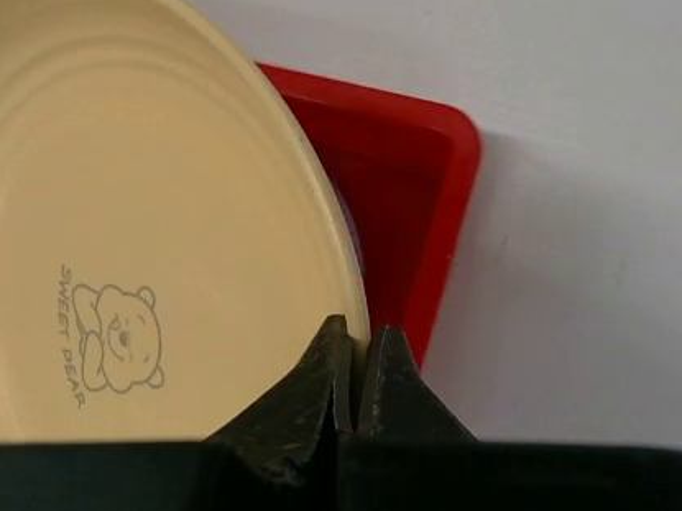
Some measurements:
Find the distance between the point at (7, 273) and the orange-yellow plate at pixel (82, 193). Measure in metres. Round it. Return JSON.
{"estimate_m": 0.05}

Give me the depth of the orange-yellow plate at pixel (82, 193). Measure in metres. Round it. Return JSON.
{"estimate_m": 0.20}

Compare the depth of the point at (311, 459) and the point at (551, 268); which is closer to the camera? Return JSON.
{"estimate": "point at (311, 459)"}

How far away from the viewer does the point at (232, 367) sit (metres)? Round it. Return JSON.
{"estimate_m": 0.18}

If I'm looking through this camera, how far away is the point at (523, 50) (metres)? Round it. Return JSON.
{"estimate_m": 0.35}

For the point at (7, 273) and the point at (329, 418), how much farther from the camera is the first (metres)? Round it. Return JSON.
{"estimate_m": 0.13}

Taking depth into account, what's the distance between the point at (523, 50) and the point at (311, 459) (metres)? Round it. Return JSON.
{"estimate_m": 0.32}

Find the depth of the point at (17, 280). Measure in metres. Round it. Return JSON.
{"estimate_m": 0.22}

